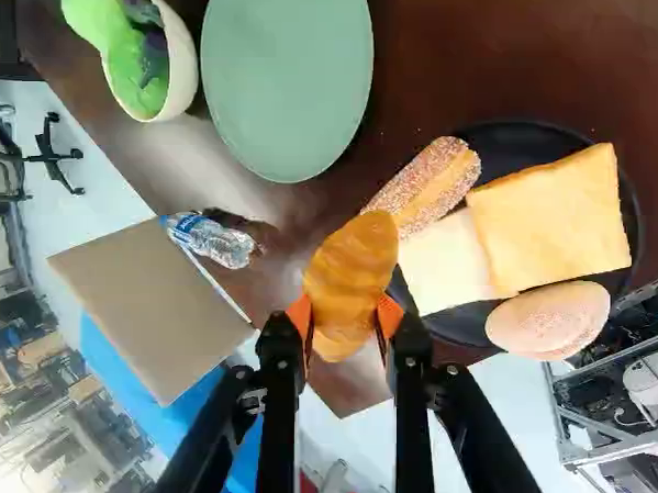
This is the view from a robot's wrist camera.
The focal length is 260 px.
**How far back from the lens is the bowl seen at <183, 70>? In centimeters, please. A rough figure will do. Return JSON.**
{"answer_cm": 37}

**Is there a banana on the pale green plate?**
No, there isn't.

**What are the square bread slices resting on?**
The square bread slices are on the black plate.

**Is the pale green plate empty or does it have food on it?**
The pale green plate is empty.

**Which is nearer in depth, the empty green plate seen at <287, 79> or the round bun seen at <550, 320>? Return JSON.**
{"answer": "round bun"}

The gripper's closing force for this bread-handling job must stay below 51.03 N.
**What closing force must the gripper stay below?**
The gripper's closing force must stay below 51.03 N.

